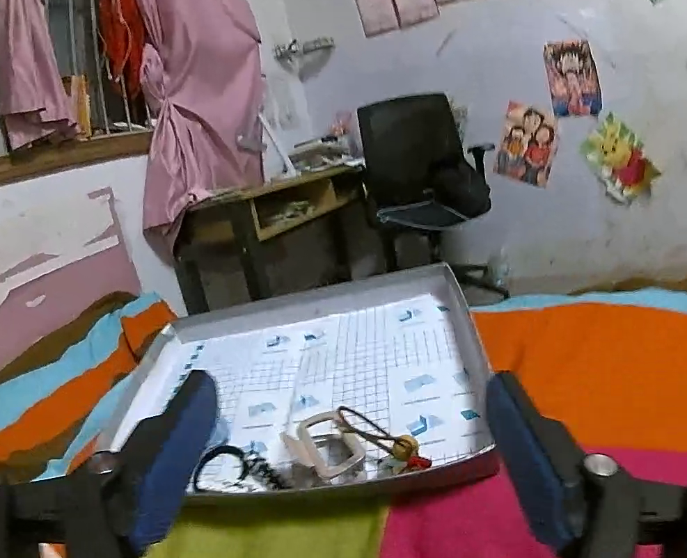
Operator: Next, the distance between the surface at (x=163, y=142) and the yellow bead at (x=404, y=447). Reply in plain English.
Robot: Taking depth into account, the surface at (x=163, y=142) and the yellow bead at (x=404, y=447) are 141.0 cm apart.
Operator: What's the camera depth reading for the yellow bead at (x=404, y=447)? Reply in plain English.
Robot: The camera depth at the yellow bead at (x=404, y=447) is 27.1 cm.
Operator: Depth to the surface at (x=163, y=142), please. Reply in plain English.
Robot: The surface at (x=163, y=142) lies at roughly 135.7 cm from the camera.
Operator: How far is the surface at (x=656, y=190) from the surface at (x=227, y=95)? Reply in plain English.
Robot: The surface at (x=656, y=190) and the surface at (x=227, y=95) are 202.3 cm apart.
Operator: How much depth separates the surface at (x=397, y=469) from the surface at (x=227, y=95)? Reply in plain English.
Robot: In this image, the surface at (x=227, y=95) is behind the surface at (x=397, y=469) by roughly 136.2 cm.
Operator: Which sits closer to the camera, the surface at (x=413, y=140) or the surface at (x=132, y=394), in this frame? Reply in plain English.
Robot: Of the surface at (x=413, y=140) and the surface at (x=132, y=394), the camera is closer to the surface at (x=132, y=394).
